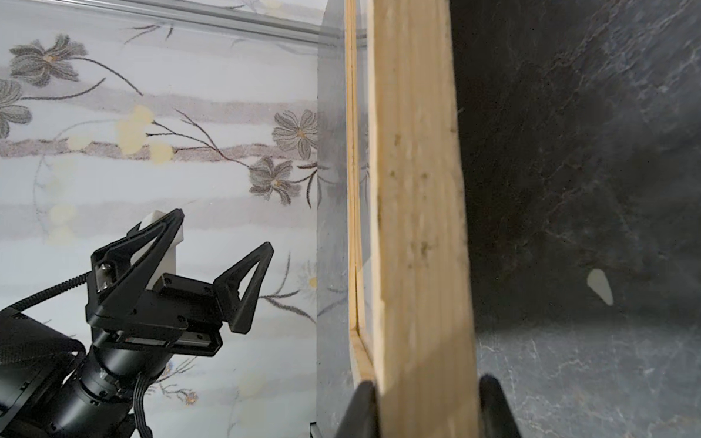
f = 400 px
Q1. Give me the range from the camera to the surface at (x=533, y=312). I need it in cm.
A1. 16.2

Q2. If you measured from the camera, would the surface at (x=463, y=285) or the surface at (x=275, y=437) be closer?
A2. surface at (x=463, y=285)

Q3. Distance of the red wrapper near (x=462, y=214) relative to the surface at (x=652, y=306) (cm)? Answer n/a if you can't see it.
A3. n/a

Q4. Roughly how far is the wooden strip near (x=419, y=144) from the surface at (x=687, y=310) in the actual scene (cm)? Answer n/a if you can't see it.
A4. 8.8

